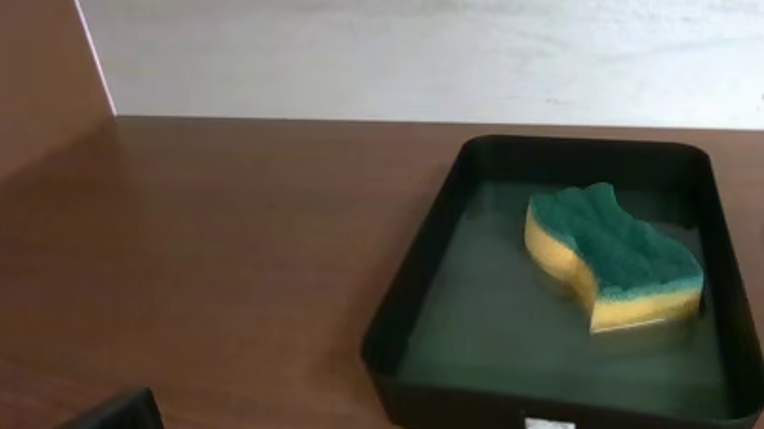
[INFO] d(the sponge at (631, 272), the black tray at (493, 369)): 9.6 centimeters
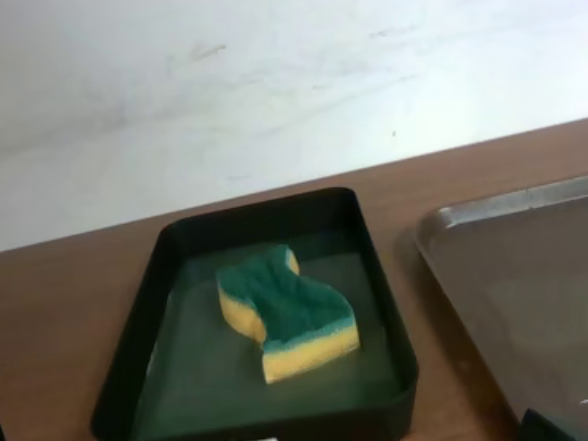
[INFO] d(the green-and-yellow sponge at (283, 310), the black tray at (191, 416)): 9.3 centimeters
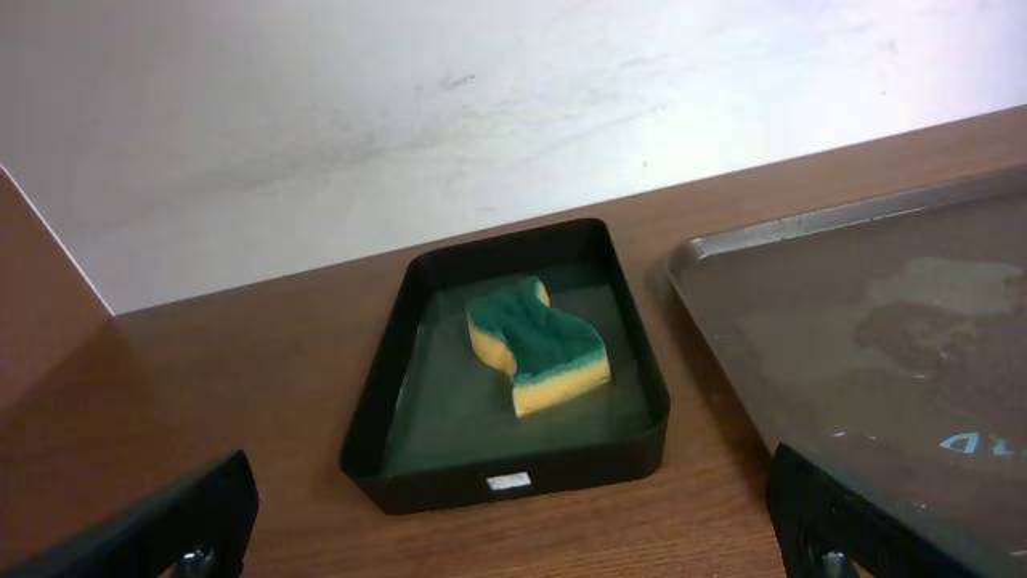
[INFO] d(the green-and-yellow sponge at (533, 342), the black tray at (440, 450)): 9.3 centimeters
